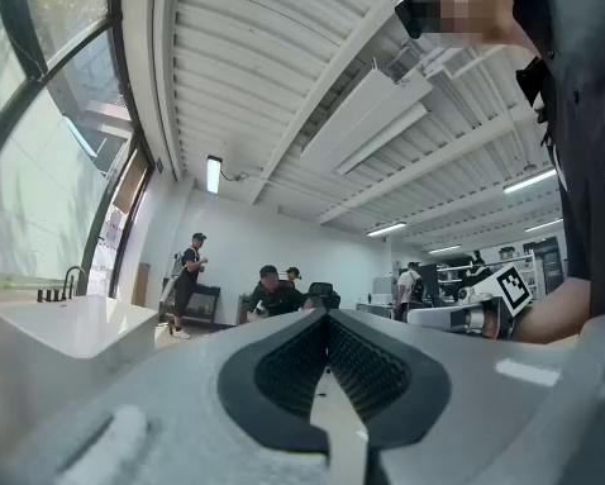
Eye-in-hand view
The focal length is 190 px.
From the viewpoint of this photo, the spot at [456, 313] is 0.19m away.
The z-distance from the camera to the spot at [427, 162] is 2.21m.
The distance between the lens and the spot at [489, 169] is 2.08m.
